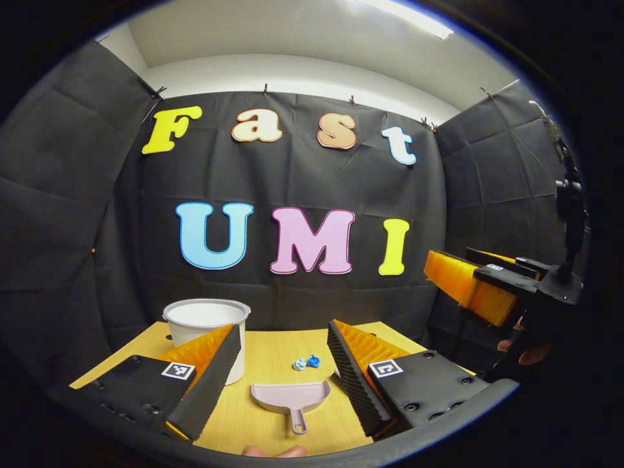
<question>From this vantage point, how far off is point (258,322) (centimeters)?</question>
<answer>76.7</answer>
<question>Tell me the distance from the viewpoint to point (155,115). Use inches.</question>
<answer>27.5</answer>
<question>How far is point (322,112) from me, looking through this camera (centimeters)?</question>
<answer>89.3</answer>
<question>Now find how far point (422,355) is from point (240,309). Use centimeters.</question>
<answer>48.8</answer>
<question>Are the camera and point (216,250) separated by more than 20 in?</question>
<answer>Yes</answer>
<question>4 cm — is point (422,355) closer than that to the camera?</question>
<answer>No</answer>
